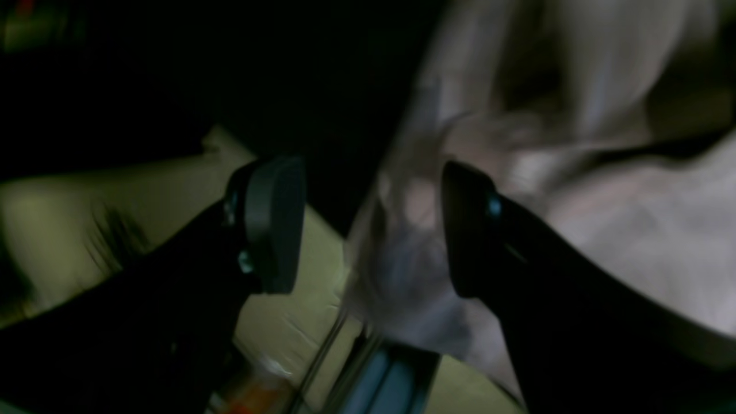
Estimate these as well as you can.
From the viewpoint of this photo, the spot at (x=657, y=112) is 113 millimeters away.
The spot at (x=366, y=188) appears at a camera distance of 191 millimeters.
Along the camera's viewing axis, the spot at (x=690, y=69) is 112 millimeters out.
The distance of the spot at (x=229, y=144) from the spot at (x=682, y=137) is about 245 millimeters.
